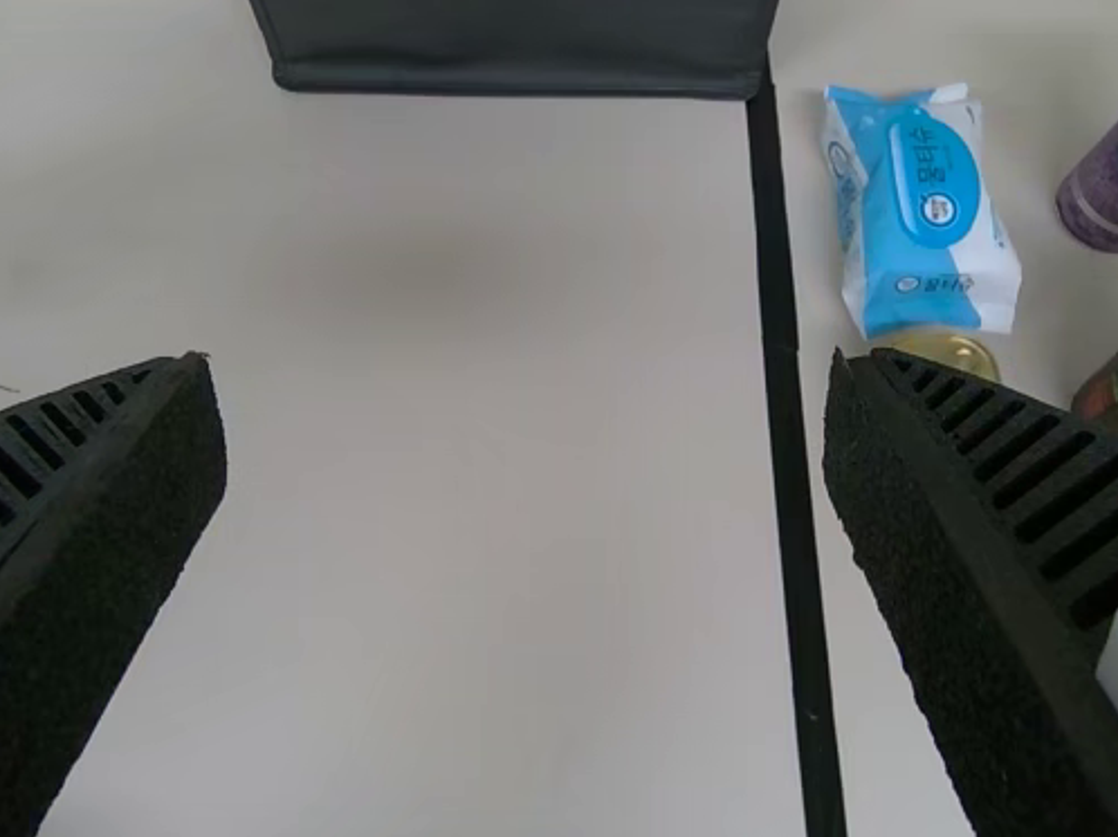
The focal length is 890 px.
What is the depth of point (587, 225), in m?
0.504
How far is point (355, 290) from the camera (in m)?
0.485
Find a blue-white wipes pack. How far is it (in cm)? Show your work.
Location: (928, 247)
Edges: (837, 220), (988, 200)
Size in pixels = sqrt((988 - 837)^2 + (220 - 200)^2) = 152 px
Real size ≈ 7.7 cm
Depth = focal length * real size / size in pixels = 890 * 7.7 / 152 = 45.1 cm
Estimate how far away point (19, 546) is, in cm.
7.5
